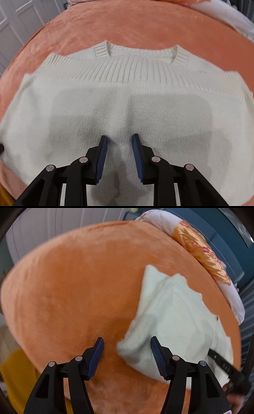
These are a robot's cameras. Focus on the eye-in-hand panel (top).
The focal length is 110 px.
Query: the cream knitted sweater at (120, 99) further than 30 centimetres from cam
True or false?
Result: False.
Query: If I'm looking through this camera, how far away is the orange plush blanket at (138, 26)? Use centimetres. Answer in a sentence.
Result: Seen from the camera, the orange plush blanket at (138, 26) lies at a depth of 27.5 centimetres.
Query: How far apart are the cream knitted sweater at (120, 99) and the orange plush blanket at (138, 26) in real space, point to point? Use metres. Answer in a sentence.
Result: A straight line from the cream knitted sweater at (120, 99) to the orange plush blanket at (138, 26) would be 0.263 metres long.
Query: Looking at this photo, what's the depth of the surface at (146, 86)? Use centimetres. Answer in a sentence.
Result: The distance from the camera to the surface at (146, 86) is 14.4 centimetres.
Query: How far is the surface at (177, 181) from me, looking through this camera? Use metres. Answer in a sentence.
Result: The camera sees the surface at (177, 181) at a depth of 0.061 metres.
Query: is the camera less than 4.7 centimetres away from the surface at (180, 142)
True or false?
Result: False.
